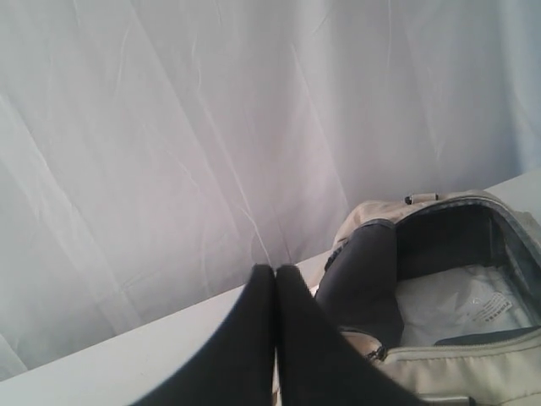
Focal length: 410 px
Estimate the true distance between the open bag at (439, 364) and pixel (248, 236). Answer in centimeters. 60.5 cm
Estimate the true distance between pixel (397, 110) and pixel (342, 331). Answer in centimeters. 62.7 cm
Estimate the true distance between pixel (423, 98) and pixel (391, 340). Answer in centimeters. 58.2 cm
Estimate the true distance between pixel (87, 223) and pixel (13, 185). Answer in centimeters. 14.6 cm
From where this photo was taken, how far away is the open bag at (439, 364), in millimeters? 338 mm
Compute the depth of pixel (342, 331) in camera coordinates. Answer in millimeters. 378 mm
